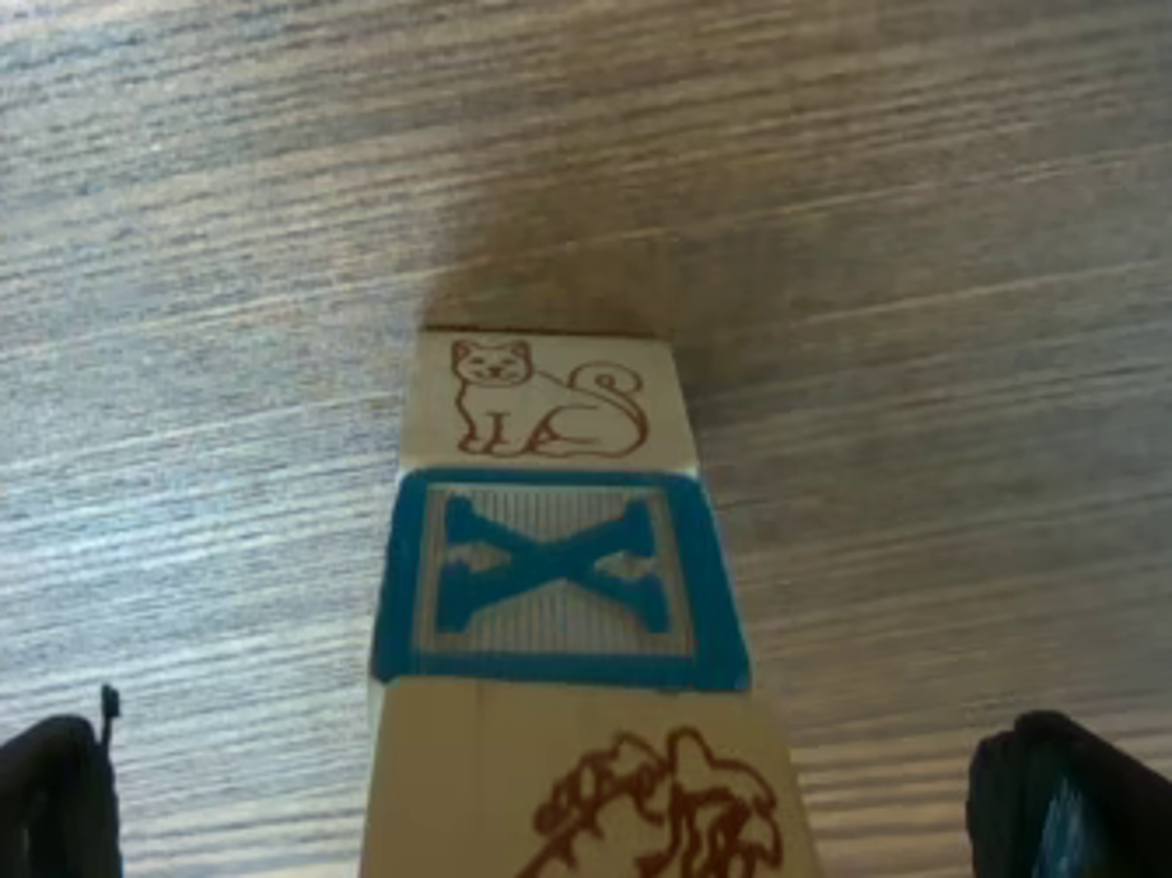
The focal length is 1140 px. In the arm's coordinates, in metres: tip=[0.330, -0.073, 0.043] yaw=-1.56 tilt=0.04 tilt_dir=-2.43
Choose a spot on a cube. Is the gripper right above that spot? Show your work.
Cube: at (554, 582)
Going straight down, the gripper lands at: (552, 425)
Gap right in the image ≈ -0.001 m
Gap up in the image ≈ 0.010 m (measured parallel to the ground, though from here the point appears below the landing spot)
Image right, in the arm's axes = (cos(yaw), sin(yaw)) = (cos(-1.56), sin(-1.56)) = (0.011, -1.000)
Image up, in the arm's axes = (-sin(yaw), cos(yaw)) = (1.000, 0.011)
Move = gap right * image right + gap up * image up = -0.001 * (0.011, -1.000) + 0.010 * (1.000, 0.011) = (0.010, 0.001) m
Target = tip + move = (0.330, -0.073) + (0.010, 0.001) = (0.340, -0.072) m
Length of the move = sqrt(0.010^2 + 0.001^2) = 0.010 m
Lined up (within 0.02 m)? 0.010 < 0.02, so yes
